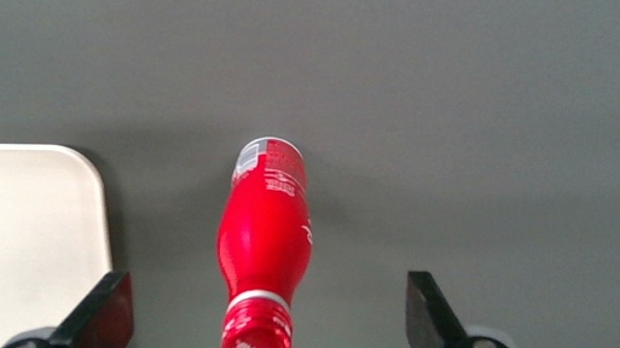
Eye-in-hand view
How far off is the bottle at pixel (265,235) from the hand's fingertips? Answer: 7.3 centimetres.
